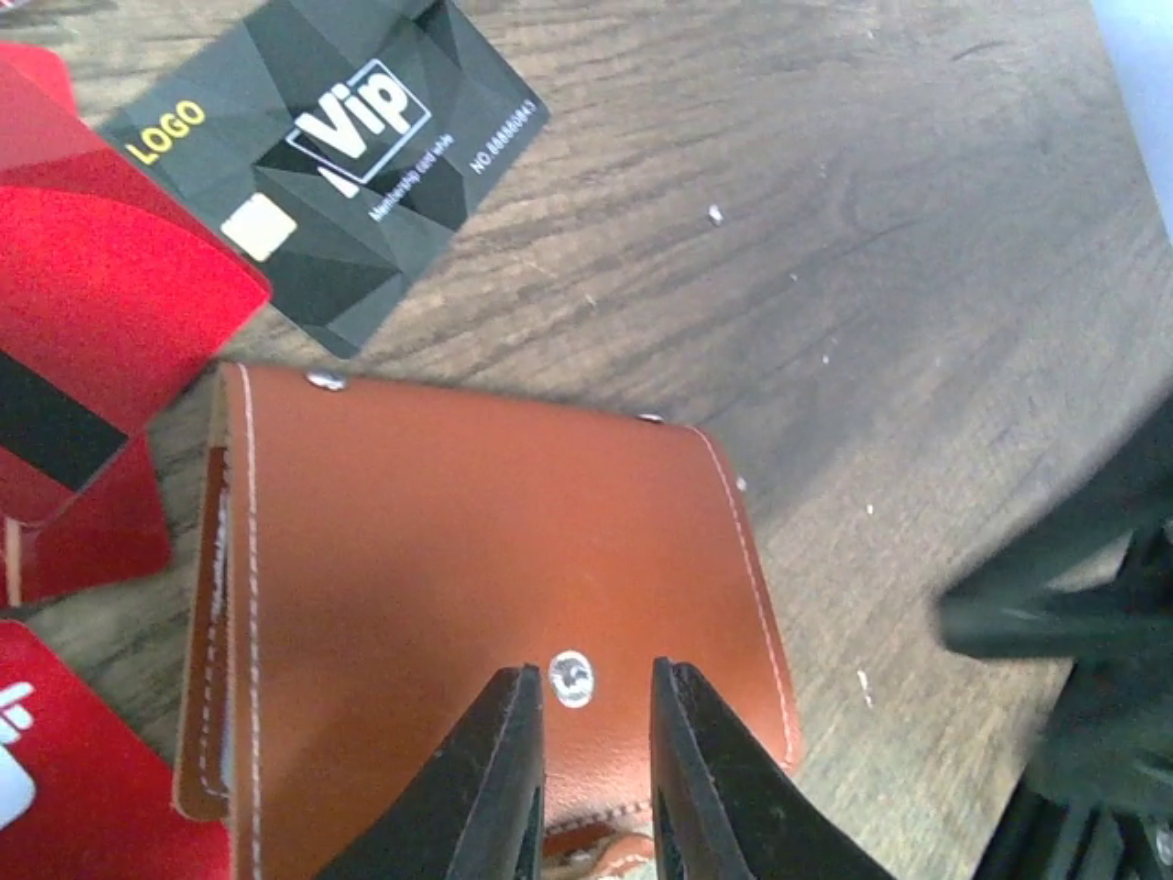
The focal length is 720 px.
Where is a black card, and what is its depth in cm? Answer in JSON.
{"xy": [336, 136], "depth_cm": 14.0}
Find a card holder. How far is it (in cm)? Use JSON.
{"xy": [409, 539], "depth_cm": 11.8}
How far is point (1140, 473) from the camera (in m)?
0.121
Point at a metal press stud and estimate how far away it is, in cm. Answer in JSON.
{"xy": [572, 677], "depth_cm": 12.4}
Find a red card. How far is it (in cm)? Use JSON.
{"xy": [123, 294], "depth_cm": 11.4}
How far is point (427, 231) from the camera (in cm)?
14.9
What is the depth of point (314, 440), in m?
0.116
